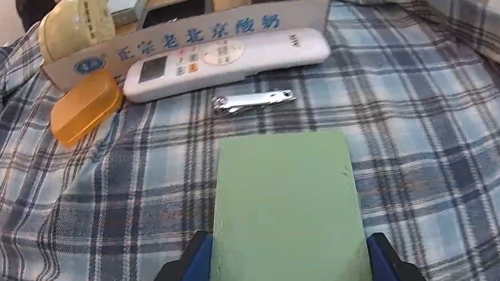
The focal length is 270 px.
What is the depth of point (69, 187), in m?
0.128
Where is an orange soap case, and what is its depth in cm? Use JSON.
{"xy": [85, 109], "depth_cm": 14.4}
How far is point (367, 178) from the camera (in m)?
0.140
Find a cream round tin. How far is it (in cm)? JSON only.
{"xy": [77, 23], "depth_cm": 13.5}
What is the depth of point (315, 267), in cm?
10.9
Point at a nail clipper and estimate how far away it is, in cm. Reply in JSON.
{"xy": [255, 103], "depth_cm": 16.3}
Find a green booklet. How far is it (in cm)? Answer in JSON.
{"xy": [286, 215], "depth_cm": 12.3}
